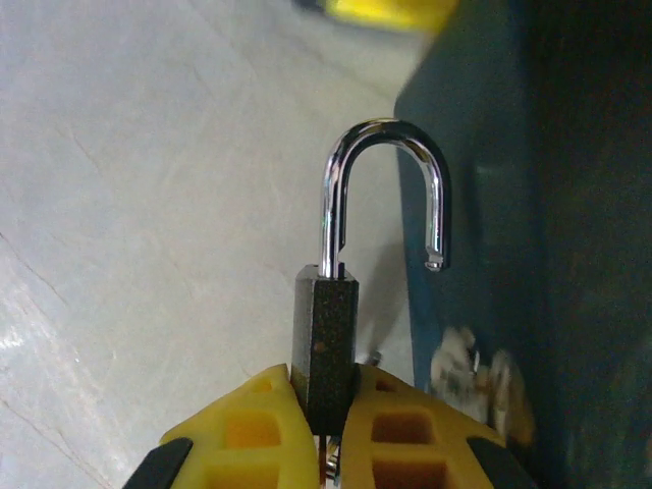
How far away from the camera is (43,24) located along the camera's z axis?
0.122m

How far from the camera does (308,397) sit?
0.243ft

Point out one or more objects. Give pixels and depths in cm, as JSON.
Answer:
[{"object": "padlock", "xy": [326, 321], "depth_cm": 7.4}]

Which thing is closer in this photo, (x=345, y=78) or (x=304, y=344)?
(x=304, y=344)

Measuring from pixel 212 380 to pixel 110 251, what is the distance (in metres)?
0.050

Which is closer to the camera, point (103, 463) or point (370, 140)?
point (370, 140)

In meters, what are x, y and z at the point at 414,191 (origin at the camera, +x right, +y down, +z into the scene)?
(0.027, -0.016, 0.117)

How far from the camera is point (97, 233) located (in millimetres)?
121

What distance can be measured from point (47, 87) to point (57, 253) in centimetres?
5.1

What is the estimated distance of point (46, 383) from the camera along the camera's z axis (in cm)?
11.8

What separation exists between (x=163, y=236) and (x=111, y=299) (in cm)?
2.4

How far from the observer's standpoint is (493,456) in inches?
2.28

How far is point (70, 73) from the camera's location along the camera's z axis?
0.401ft

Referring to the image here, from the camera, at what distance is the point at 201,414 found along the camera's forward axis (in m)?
0.071

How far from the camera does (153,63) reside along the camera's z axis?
0.407 feet

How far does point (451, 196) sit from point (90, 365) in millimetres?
113

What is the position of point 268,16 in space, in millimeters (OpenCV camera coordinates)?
(-17, -73, 127)
